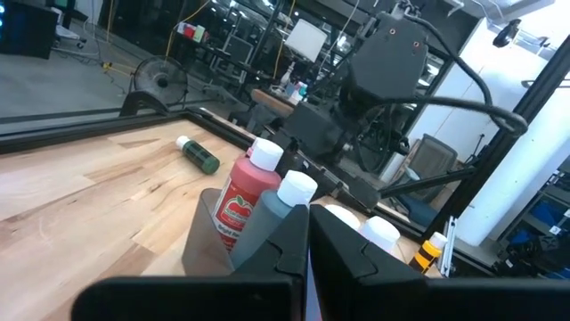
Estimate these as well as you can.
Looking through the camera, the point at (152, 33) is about 385 centimetres away.
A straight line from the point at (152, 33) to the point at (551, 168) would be 501 centimetres long.
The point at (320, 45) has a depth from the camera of 197 centimetres.
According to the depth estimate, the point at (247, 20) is 348 centimetres from the camera.
